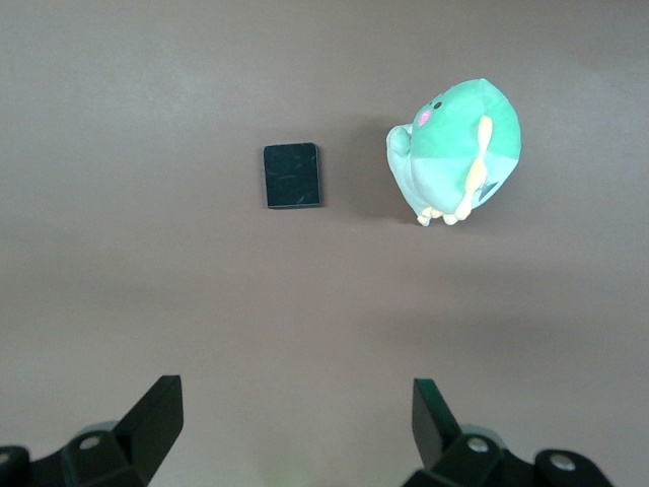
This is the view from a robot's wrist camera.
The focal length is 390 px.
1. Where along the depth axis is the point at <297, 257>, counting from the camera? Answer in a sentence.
Along the camera's viewing axis, the point at <297, 257> is 56 centimeters out.
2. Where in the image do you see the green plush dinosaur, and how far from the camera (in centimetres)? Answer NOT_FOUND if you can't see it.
<456, 151>, 35 centimeters
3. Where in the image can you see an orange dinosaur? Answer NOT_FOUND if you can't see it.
NOT_FOUND
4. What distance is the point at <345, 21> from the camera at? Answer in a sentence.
The camera sees the point at <345, 21> at a depth of 50 centimeters.
